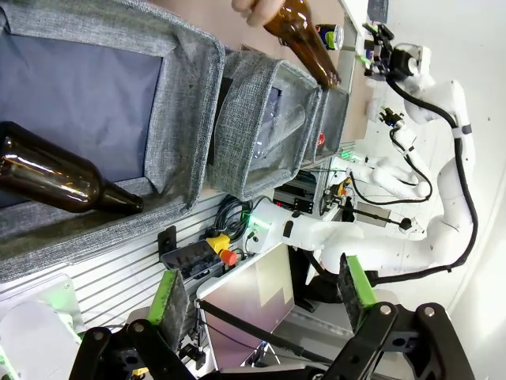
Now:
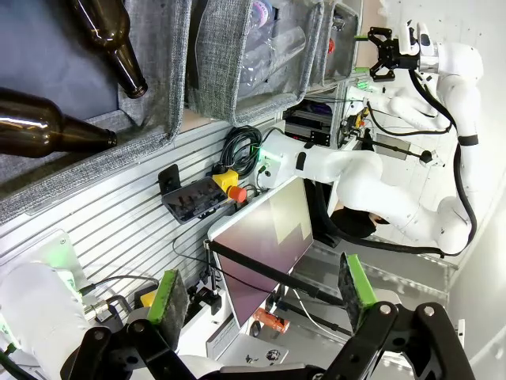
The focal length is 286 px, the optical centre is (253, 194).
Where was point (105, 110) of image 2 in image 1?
[132, 175]
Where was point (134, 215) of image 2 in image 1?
[132, 270]
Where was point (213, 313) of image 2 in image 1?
[197, 368]
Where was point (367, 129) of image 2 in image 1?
[348, 197]
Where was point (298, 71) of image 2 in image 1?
[293, 150]
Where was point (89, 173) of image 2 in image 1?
[123, 234]
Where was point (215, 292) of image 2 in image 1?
[200, 349]
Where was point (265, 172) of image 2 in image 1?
[253, 237]
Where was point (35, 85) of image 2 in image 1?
[77, 145]
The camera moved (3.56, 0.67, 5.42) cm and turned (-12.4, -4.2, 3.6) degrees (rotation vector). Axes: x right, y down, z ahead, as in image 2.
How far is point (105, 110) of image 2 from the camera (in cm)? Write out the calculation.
In image 1: (132, 175)
Lens distortion: too large to triangulate
Depth ≈ 28.5 cm
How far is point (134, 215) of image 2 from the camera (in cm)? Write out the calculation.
In image 1: (132, 270)
Lens distortion: too large to triangulate
Depth ≈ 56.8 cm
